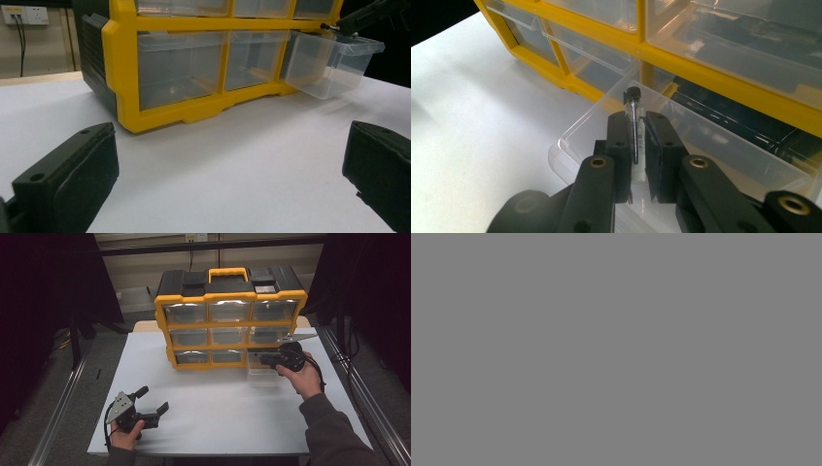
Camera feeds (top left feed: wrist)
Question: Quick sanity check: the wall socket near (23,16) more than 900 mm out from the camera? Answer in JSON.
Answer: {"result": true}

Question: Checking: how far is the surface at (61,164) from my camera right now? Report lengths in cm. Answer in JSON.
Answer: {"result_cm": 6.5}

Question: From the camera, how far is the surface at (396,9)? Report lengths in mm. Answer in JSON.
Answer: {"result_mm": 301}

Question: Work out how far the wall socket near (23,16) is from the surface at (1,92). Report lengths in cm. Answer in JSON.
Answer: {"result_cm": 170.8}

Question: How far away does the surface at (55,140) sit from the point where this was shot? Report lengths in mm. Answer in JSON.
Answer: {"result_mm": 240}

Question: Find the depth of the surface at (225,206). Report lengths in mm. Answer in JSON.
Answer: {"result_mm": 187}

